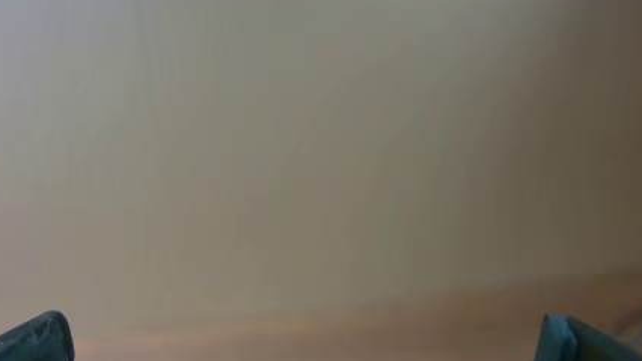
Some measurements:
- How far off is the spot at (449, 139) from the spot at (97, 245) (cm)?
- 48.0 centimetres
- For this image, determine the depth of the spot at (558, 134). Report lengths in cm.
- 59.7 centimetres
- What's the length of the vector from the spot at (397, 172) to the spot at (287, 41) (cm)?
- 21.0 centimetres
